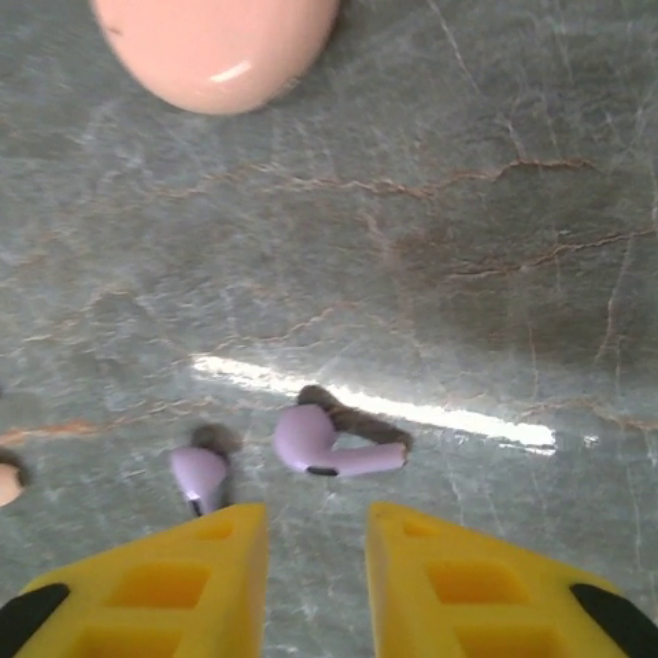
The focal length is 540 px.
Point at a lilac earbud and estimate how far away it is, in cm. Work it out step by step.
Position in the image: (305, 435)
Edges: (277, 425), (381, 471)
Span in the image = √((381 - 277)² + (471 - 425)²) = 114 px
True span ≈ 2.9 cm
Depth = focal length · true span / span in the image = 540 · 2.9 / 114 = 13.7 cm
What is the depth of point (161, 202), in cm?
13.5
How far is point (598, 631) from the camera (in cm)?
5.4
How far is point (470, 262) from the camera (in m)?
0.113
